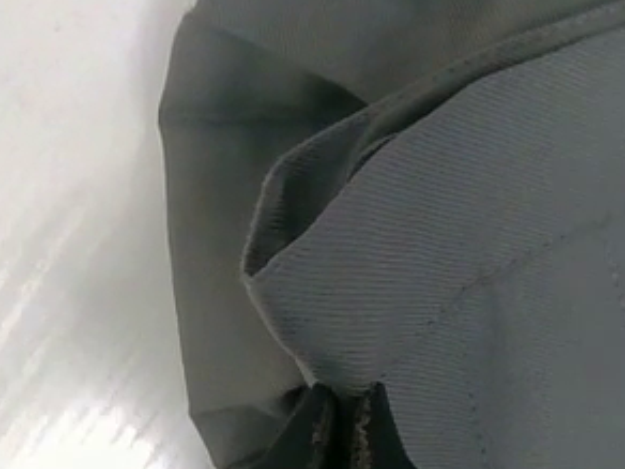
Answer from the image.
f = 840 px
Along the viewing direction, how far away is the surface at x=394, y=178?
about 14.4 centimetres

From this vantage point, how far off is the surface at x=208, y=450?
about 20.3 centimetres

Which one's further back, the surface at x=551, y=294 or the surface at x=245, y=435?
the surface at x=245, y=435

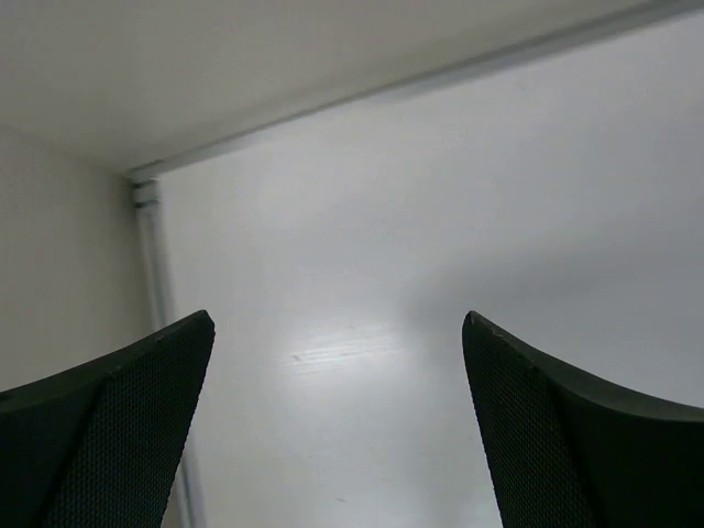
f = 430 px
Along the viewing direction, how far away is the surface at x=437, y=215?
about 51.4 centimetres

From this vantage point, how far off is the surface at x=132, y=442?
about 9.4 centimetres

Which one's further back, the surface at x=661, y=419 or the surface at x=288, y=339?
the surface at x=288, y=339

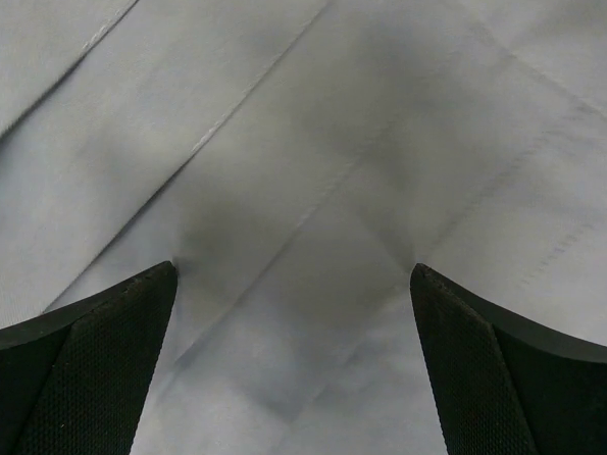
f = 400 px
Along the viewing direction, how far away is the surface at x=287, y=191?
about 14.8 centimetres

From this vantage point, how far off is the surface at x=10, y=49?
about 12.9 centimetres

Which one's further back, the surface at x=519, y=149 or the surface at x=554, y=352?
the surface at x=519, y=149

